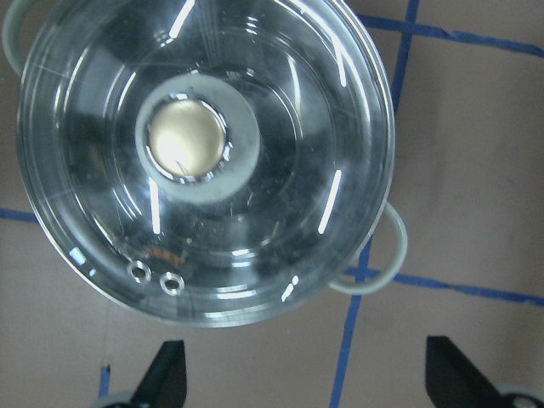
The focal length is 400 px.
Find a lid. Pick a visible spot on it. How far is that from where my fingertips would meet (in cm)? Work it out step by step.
Where the fingertips would meet: pixel (302, 346), depth ≈ 16.0 cm
Lid: pixel (206, 142), depth ≈ 19.6 cm
Forward = object depth − fingertip depth = 19.6 − 16.0 = 3.6 cm
Right of the fingertips ≈ -4.5 cm
Down from the fingertips ≈ -8.8 cm
Straight-line distance = √(forward² + right² + down²) = √(3.6² + (-4.5)² + (-8.8)²) = 10.5 cm
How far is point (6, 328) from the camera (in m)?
0.412
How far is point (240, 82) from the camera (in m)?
0.340
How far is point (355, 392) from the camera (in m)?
0.419
